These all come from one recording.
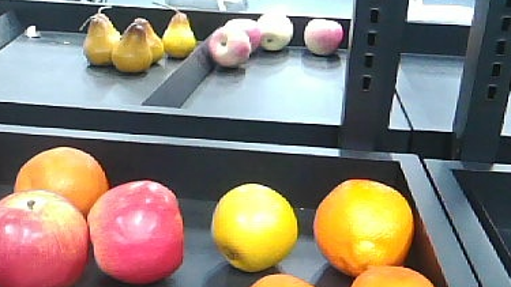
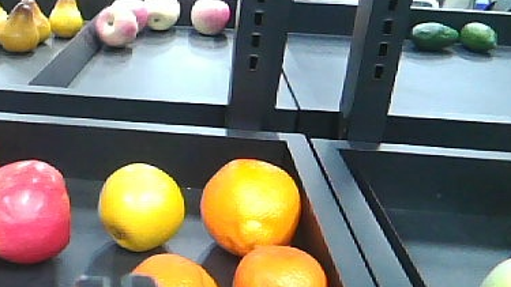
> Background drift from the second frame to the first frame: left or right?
Right.
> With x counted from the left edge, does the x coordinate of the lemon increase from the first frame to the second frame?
No.
